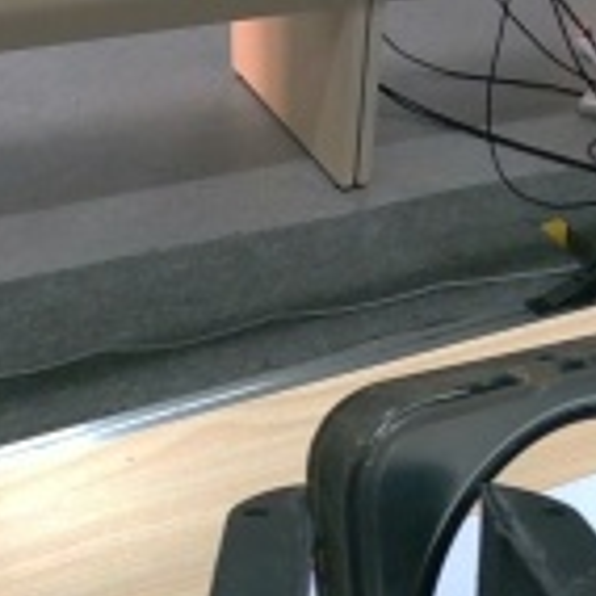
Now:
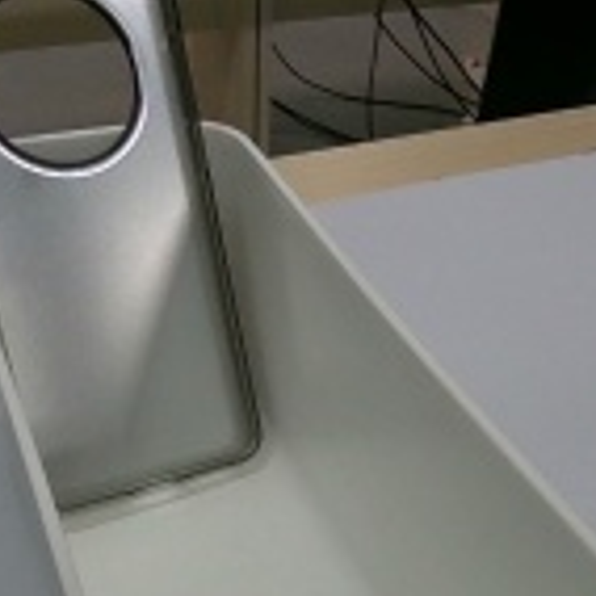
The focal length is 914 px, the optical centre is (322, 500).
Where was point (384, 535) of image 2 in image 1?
out of view
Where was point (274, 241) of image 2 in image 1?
out of view
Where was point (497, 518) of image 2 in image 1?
out of view
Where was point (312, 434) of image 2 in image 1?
out of view
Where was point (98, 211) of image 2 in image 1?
out of view
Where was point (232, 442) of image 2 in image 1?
out of view
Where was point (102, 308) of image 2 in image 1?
out of view
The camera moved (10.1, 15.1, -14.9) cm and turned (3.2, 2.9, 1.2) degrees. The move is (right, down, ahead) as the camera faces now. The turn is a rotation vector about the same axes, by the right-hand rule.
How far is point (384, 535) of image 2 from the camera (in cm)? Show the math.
Match in image 1: out of view, so can't triangulate
Depth by eye ≈ 25.3 cm
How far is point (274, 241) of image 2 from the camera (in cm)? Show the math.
Match in image 1: out of view, so can't triangulate
Depth by eye ≈ 27.7 cm
